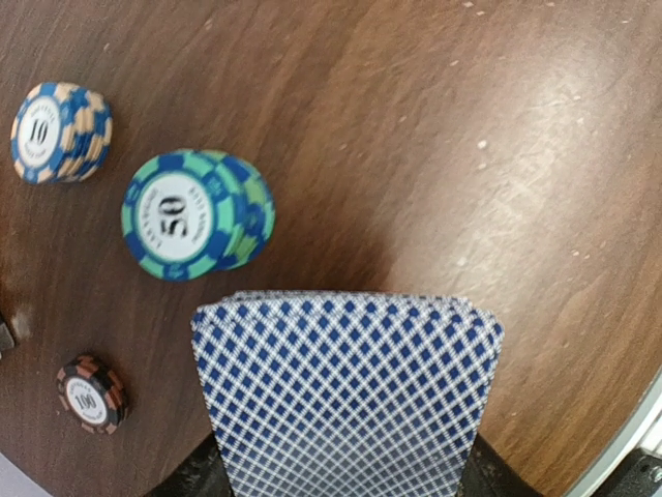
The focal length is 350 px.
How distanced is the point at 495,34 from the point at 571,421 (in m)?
0.18

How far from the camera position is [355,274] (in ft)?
0.41

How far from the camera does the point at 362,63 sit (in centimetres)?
11.1

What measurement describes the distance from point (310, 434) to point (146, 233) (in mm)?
78

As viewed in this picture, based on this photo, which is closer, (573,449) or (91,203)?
(91,203)

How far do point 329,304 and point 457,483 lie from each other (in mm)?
55

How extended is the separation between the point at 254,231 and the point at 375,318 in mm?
62

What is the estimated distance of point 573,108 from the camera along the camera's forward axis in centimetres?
11.2

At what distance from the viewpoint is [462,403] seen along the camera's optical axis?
0.212 ft

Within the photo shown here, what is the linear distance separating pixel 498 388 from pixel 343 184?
4.24 inches

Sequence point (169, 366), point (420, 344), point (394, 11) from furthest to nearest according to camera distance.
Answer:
1. point (169, 366)
2. point (394, 11)
3. point (420, 344)

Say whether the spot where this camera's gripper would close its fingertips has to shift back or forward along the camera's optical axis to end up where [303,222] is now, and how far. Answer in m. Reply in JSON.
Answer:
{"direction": "forward", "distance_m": 0.029}

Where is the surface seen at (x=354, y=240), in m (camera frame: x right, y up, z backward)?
(0.005, 0.006, -0.123)

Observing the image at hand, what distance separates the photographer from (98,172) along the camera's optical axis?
0.390 ft

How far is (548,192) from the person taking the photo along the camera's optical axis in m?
0.12

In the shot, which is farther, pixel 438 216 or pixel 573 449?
pixel 573 449

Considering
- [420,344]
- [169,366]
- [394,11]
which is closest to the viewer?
[420,344]

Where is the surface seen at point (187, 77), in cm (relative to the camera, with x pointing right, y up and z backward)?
(-5.8, 6.9, -11.2)

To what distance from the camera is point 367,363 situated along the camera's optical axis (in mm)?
64

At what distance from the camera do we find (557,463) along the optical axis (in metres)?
0.14

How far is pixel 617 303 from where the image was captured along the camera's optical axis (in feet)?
0.42

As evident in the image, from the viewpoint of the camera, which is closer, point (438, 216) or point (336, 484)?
point (336, 484)

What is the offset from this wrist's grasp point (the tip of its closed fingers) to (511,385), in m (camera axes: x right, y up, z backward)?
(0.074, -0.003, -0.041)

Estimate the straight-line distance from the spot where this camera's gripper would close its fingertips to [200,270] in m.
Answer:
0.07

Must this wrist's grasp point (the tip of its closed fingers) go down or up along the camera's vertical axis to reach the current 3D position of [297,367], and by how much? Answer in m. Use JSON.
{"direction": "up", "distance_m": 0.032}

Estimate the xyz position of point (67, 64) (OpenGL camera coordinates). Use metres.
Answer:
(-0.125, 0.089, -0.109)
